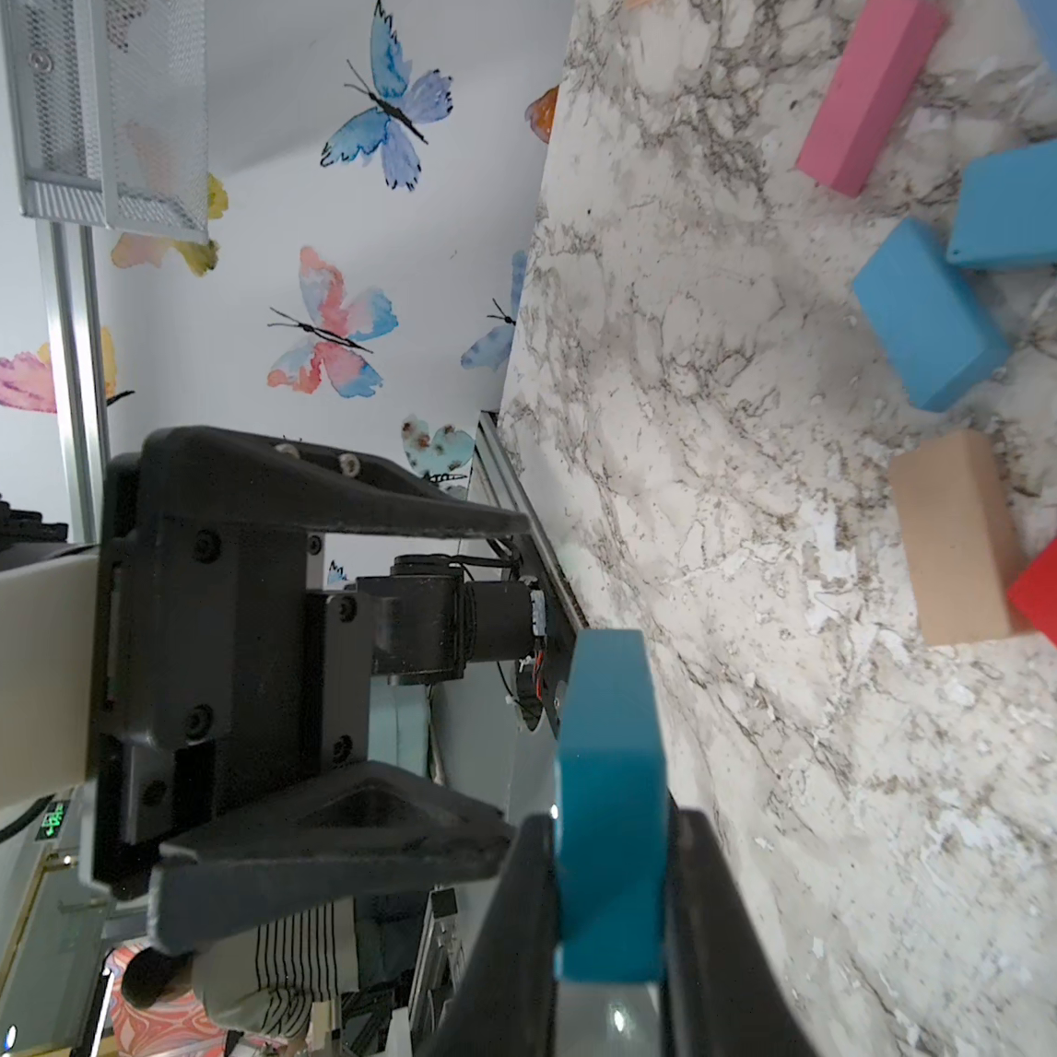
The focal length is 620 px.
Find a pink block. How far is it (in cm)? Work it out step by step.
Location: (897, 29)
Edges: (835, 73), (902, 107)
Apparent span = √((902 - 835)² + (107 - 73)²) = 75 px
Physical span ≈ 2.9 cm
Distance from the camera = focal length · physical span / apparent span = 620 · 2.9 / 75 = 24.0 cm
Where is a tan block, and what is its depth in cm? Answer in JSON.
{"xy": [957, 533], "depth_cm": 19.1}
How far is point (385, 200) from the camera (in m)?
0.627
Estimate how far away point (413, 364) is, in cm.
71.3
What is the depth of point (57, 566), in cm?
13.6
